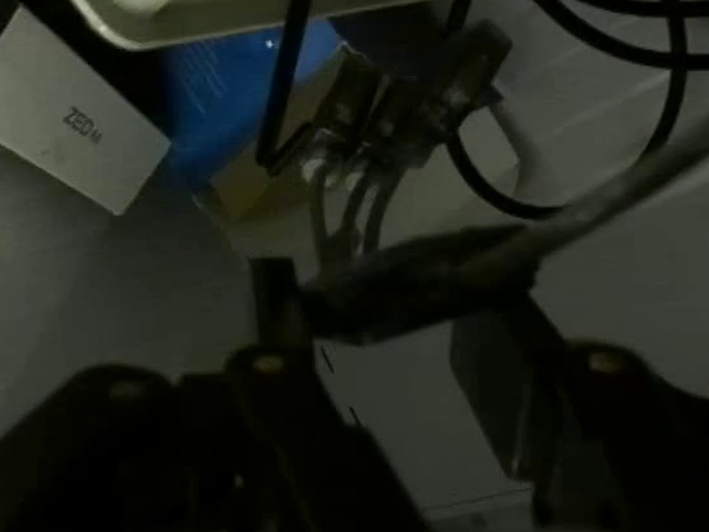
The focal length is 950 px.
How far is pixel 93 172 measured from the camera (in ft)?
1.287

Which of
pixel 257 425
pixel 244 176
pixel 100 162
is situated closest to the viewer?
pixel 257 425

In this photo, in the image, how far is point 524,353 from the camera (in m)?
0.140

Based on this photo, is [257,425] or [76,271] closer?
[257,425]

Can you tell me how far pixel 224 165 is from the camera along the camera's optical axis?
0.456 metres

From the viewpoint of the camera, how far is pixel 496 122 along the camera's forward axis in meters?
0.471

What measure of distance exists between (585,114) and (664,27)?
0.183ft

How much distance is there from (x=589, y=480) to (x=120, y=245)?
0.428 meters

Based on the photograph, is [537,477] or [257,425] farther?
[537,477]

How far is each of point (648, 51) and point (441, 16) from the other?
8.8 cm

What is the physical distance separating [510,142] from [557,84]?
3.9 centimetres

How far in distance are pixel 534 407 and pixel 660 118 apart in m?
0.325

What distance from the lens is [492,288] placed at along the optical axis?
15.5 centimetres

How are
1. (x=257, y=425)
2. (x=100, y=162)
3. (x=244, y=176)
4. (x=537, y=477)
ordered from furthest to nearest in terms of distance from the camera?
(x=244, y=176) → (x=100, y=162) → (x=537, y=477) → (x=257, y=425)

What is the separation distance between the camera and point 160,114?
0.446m

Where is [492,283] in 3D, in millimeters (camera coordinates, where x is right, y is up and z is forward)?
(21, -3, 155)

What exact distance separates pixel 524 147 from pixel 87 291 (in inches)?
9.20

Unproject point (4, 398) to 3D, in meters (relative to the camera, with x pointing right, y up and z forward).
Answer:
(-0.172, -0.066, 0.448)

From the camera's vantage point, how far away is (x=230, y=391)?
0.397 feet

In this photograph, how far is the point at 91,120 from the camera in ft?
1.227

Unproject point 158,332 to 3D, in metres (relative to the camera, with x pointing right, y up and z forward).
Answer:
(-0.109, -0.037, 0.515)

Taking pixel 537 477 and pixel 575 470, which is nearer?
pixel 575 470

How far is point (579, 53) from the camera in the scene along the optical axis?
1.428 ft
